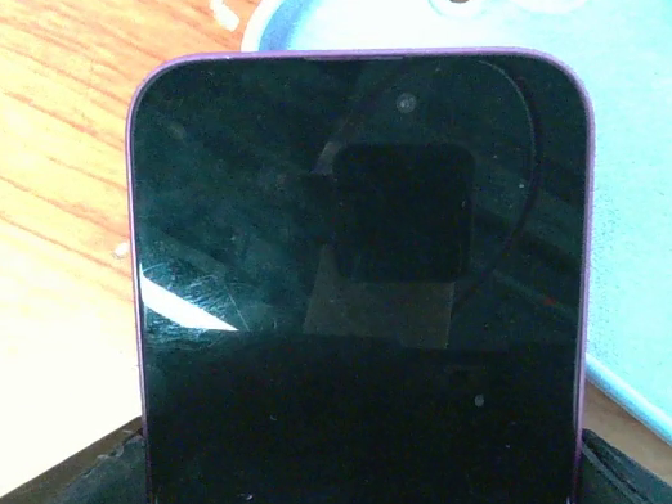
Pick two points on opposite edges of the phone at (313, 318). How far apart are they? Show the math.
Physical size ≈ 6.9 cm
Endpoints: (138, 320), (585, 316)
Size in pixels = √((585 - 138)² + (320 - 316)²) = 447 px
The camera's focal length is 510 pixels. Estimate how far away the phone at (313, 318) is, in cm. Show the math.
Distance from the camera = focal length × physical size / size in pixels = 510 × 6.9 / 447 = 7.9 cm
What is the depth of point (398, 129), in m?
0.07
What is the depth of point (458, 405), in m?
0.08
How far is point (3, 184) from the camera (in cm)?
9.6
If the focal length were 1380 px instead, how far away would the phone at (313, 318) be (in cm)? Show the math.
Distance from the camera = focal length × physical size / size in pixels = 1380 × 6.9 / 447 = 21.3 cm
